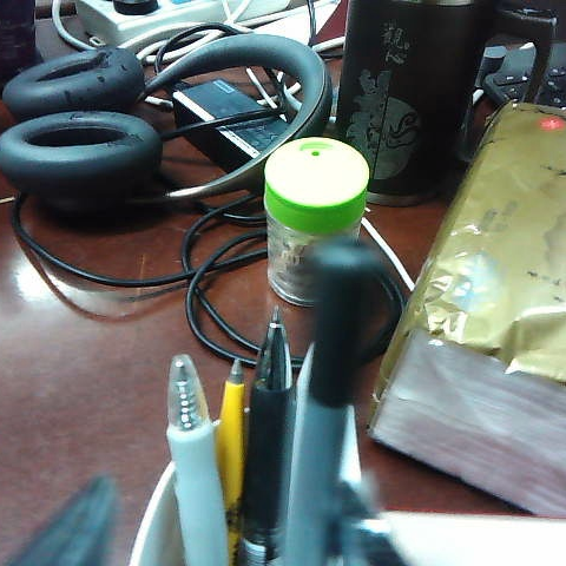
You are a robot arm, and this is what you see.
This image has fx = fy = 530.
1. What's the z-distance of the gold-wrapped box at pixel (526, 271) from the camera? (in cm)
19.2 centimeters
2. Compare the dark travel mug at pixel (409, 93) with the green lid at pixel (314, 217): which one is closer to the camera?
The green lid
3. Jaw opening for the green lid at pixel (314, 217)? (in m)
0.047 meters
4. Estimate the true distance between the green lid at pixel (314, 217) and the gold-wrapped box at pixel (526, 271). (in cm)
9.4 centimeters
